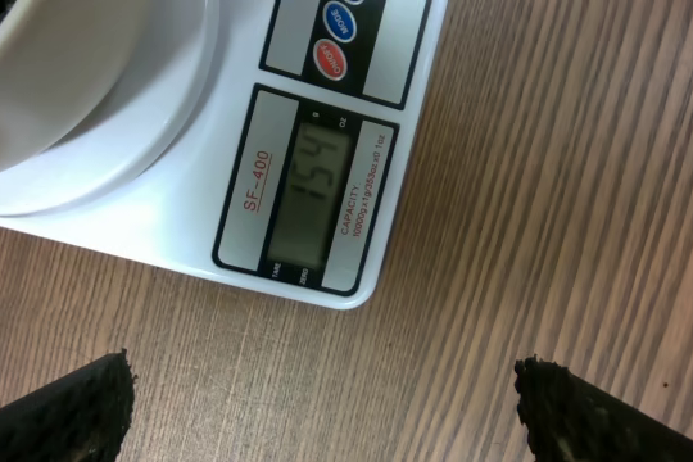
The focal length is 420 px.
end effector move to the red button at (330, 58) (L/R, U/D, F/B) ... Left by 0.1 inches / up by 2.5 inches / forward by 3.7 inches
the bowl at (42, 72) side-to-side offset from the fingertips ... Left by 2.2 inches
the scale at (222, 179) lateral offset from jaws ... Left by 1.6 inches
Wrist image vertical direction from the tool axis for the bowl ... Up
range to the display from gripper tips ... 3.0 inches
tool-frame planar TCP move to the blue button at (339, 19) ... Right by 0.1 inches / up by 3.0 inches
